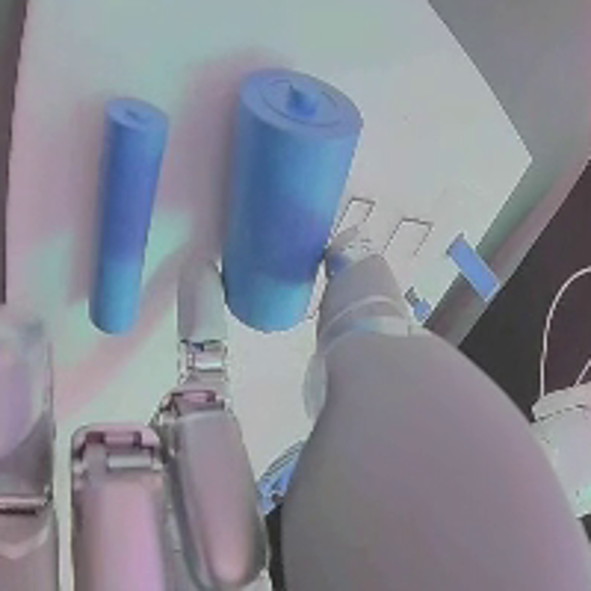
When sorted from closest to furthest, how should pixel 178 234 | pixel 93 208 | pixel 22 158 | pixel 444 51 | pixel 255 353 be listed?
pixel 22 158 < pixel 93 208 < pixel 178 234 < pixel 444 51 < pixel 255 353

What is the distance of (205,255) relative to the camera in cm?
13.2

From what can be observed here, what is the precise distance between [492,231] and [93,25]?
0.394 m

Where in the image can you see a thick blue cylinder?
[291, 193]

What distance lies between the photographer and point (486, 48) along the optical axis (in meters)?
0.175

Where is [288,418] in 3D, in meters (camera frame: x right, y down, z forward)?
(-0.005, 0.074, 0.292)

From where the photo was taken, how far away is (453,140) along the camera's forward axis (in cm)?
20.4

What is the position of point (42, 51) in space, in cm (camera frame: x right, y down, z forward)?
(-4.9, -4.1, 6.6)

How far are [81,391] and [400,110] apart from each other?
0.150 metres

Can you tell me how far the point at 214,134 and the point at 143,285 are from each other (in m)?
0.044

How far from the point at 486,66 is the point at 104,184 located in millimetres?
188

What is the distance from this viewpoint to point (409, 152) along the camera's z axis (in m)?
0.181

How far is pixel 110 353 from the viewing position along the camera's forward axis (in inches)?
4.98

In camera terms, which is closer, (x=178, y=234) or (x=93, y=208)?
(x=93, y=208)

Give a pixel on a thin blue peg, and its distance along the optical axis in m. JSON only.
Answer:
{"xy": [128, 208], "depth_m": 0.084}

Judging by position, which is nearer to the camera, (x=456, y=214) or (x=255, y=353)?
(x=255, y=353)

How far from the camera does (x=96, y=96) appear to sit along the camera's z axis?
79 millimetres

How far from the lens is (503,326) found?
75.6 centimetres

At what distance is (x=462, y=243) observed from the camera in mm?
274
